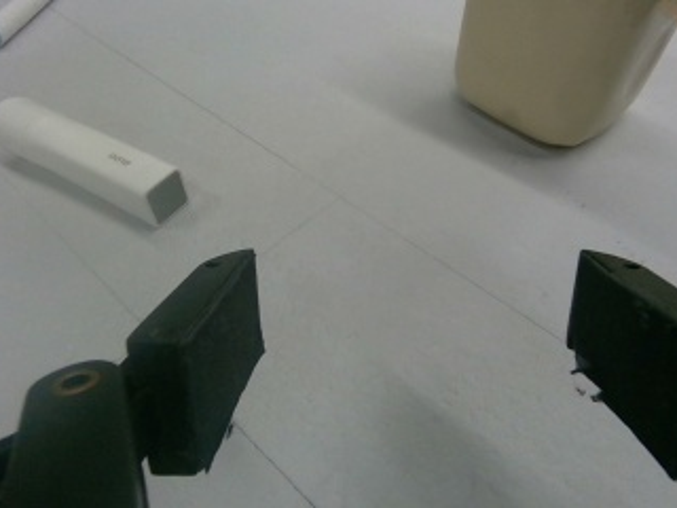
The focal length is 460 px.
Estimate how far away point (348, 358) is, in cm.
15.3
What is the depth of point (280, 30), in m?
0.297
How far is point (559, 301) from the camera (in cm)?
17.2
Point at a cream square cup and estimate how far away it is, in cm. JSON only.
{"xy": [561, 64], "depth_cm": 19.5}
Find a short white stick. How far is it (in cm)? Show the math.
Location: (83, 159)
Edge pixels: (75, 184), (99, 132)
Size in pixels = √((99 − 75)² + (184 − 132)²) = 57 px
Actual size ≈ 2.3 cm
Depth = focal length × actual size / size in pixels = 460 × 2.3 / 57 = 18.6 cm
